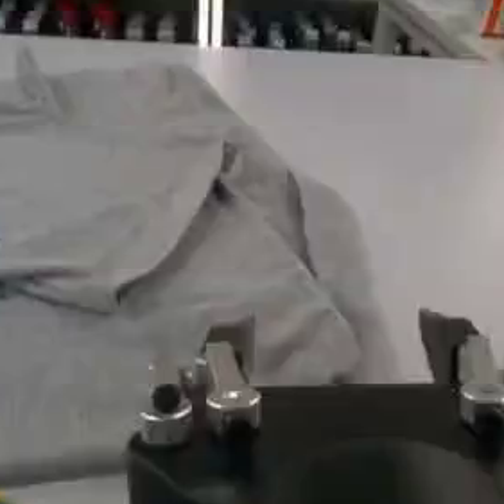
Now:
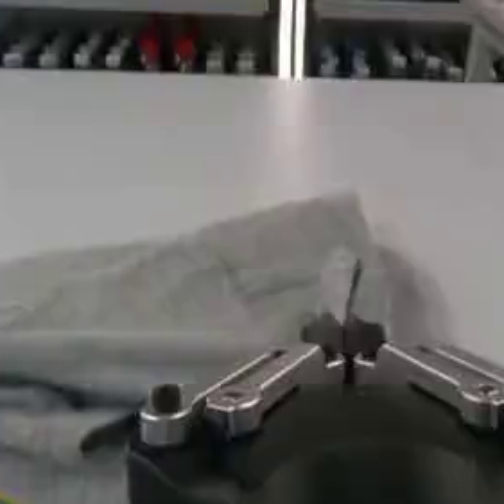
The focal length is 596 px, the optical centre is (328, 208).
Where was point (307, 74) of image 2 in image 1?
[225, 44]
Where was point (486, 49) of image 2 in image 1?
[390, 25]
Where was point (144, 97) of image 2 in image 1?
[90, 62]
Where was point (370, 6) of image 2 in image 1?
out of view
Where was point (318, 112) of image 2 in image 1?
[245, 77]
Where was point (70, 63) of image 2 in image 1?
out of view
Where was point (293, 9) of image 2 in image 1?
out of view
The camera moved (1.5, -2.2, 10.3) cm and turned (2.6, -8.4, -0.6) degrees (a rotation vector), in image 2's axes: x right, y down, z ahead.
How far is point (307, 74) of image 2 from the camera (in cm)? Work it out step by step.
In image 1: (225, 44)
Lens distortion: small
Corrected for the turn = (225, 44) rotated by (-2.6, 8.4, 0.6) degrees = (316, 74)
Shift in x = 316 - 307 = 9 px, too small to triangulate
Estimated depth ≈ 127.0 cm
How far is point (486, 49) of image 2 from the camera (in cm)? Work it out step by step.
In image 1: (390, 25)
Lens distortion: small
Corrected for the turn = (390, 25) rotated by (-2.6, 8.4, 0.6) degrees = (481, 51)
Shift in x = 481 - 486 = -5 px, too small to triangulate
Estimated depth ≈ 115.0 cm
